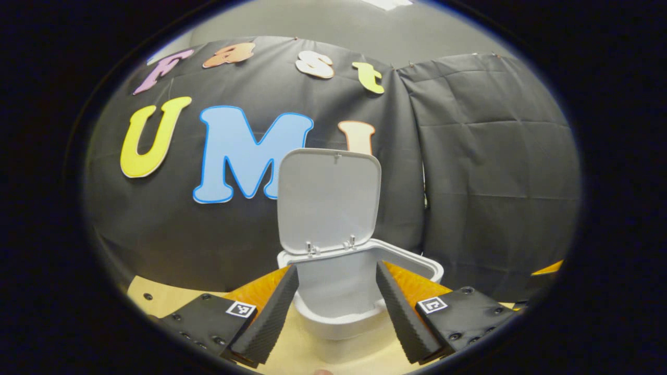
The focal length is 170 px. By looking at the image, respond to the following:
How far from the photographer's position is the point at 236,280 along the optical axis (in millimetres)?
446

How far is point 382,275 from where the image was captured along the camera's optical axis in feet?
0.400

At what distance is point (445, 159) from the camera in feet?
2.608

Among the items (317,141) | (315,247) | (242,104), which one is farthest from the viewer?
(317,141)

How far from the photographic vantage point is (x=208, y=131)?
1.284 ft

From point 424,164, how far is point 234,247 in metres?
1.051

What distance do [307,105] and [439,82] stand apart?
1028mm

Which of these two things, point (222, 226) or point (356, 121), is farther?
point (356, 121)

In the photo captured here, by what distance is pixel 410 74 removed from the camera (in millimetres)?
895

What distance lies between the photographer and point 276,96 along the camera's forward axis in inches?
21.21

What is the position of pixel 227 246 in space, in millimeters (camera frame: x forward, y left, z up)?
(435, 341, -204)

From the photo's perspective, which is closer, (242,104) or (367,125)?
(242,104)

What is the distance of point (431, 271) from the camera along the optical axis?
21.5 centimetres

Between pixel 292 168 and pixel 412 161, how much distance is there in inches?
31.05

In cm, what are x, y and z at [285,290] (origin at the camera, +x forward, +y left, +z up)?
(10.3, 3.6, -8.6)

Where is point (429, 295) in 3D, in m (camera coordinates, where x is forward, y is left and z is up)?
(0.074, -0.063, -0.077)

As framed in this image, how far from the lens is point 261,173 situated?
0.512m

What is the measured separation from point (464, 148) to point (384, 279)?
0.995m

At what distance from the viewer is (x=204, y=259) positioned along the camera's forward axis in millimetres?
393

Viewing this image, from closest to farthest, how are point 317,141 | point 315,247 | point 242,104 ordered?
point 315,247 < point 242,104 < point 317,141

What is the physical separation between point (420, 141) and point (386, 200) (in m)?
0.502

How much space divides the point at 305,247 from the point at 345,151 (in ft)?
0.798

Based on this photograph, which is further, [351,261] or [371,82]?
[371,82]
